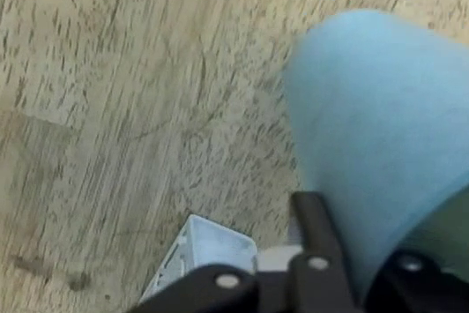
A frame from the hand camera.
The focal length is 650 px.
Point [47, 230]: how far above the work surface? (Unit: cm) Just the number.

0.0

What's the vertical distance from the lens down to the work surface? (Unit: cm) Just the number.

29.7

